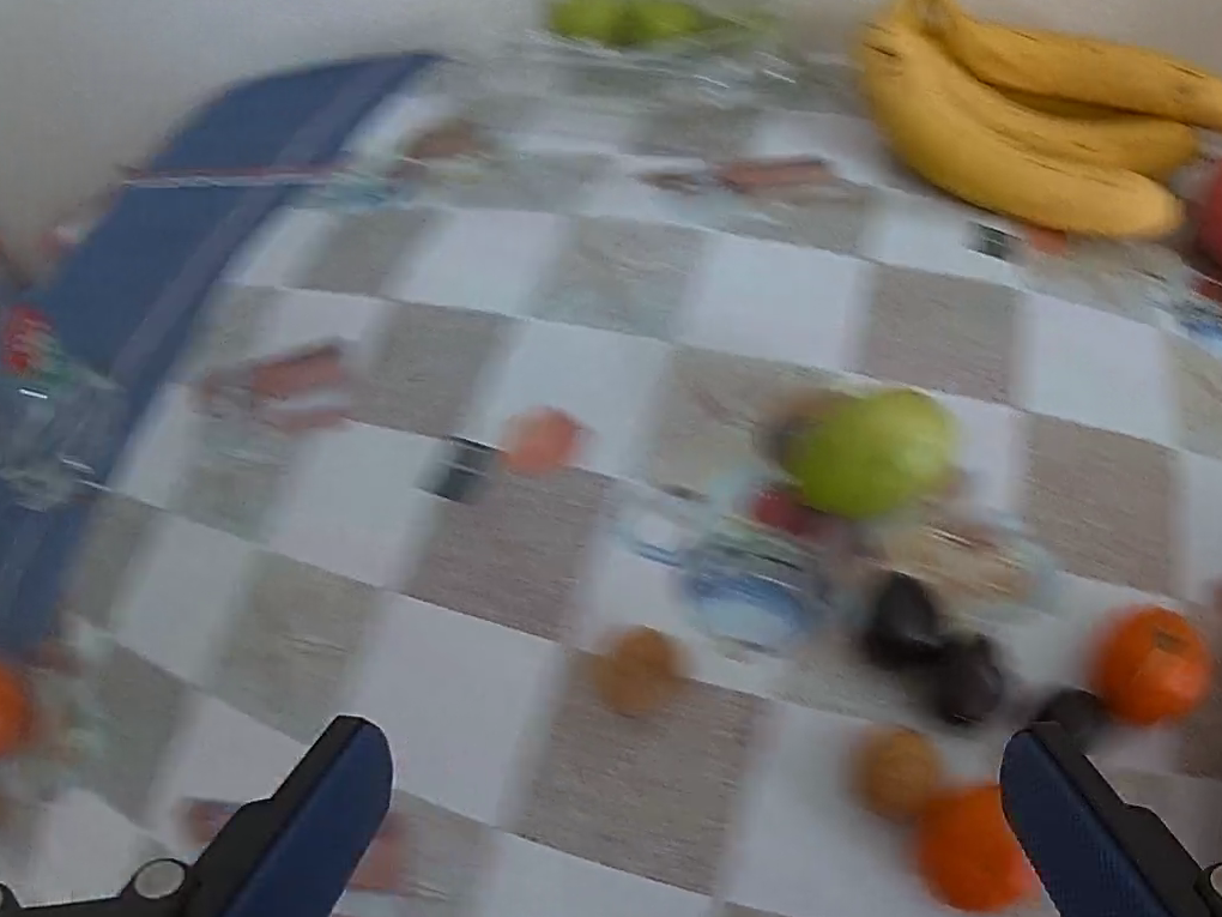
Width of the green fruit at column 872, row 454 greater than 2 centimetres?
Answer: Yes
